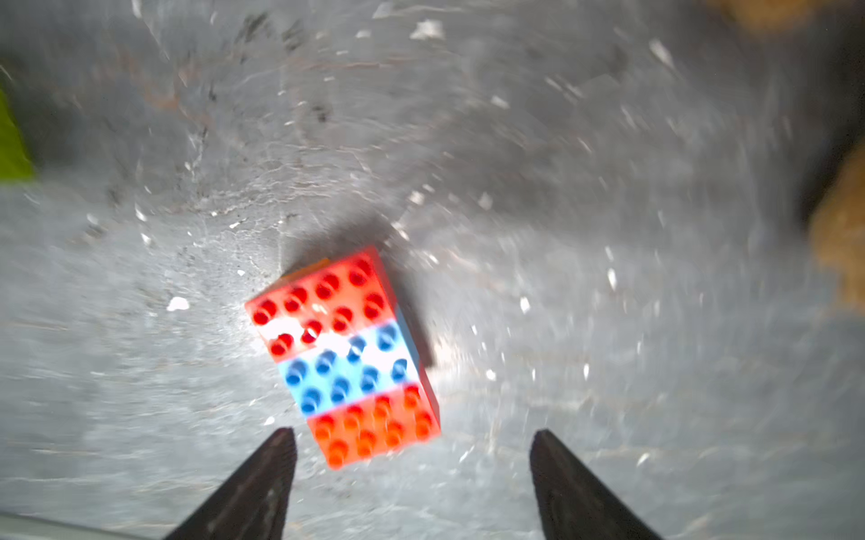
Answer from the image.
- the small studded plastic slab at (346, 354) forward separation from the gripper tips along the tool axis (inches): 2.0
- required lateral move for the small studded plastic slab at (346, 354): left
